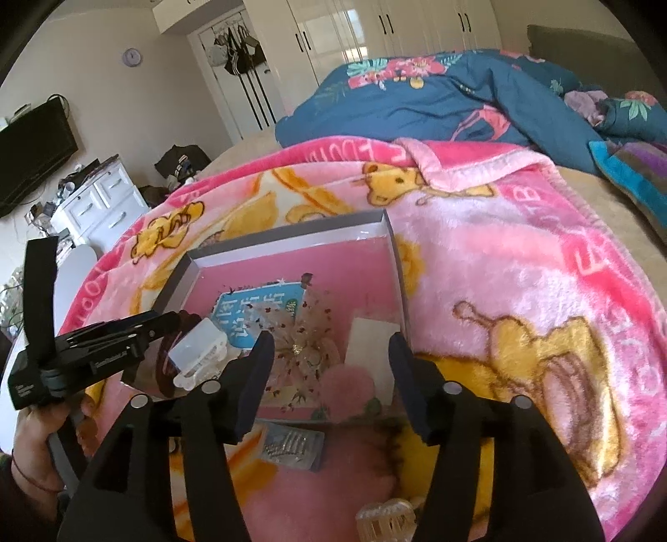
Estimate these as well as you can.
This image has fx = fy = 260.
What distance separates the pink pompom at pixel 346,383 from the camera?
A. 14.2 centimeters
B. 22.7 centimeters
A. 14.2 centimeters

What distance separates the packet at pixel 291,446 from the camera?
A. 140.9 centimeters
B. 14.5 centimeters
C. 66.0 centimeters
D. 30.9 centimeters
B. 14.5 centimeters

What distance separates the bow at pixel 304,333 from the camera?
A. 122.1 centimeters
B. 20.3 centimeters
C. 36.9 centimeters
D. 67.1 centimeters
B. 20.3 centimeters

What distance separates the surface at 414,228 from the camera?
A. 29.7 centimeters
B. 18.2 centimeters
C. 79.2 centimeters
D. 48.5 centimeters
A. 29.7 centimeters

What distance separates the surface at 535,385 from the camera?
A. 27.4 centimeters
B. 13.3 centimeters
B. 13.3 centimeters

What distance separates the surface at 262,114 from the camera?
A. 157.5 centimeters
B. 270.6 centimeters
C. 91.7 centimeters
B. 270.6 centimeters

